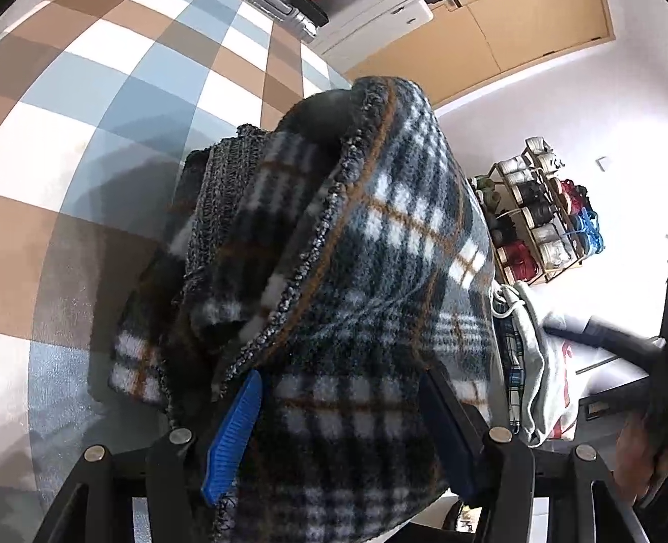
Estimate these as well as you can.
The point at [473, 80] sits 1795 mm from the camera.
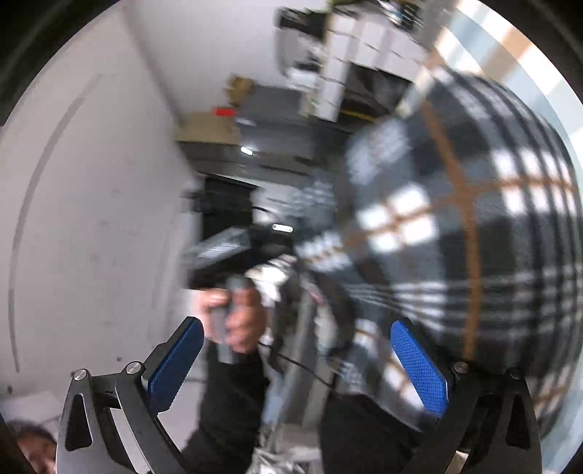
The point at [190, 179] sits 3058 mm from the camera.
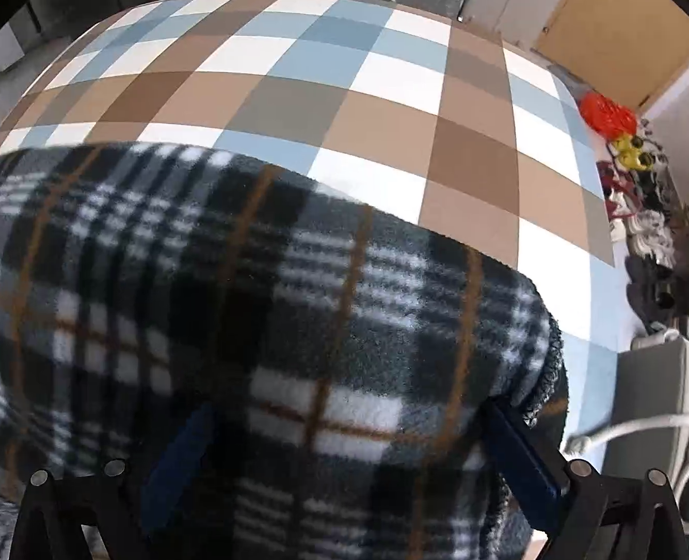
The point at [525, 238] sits 156 mm from the camera.
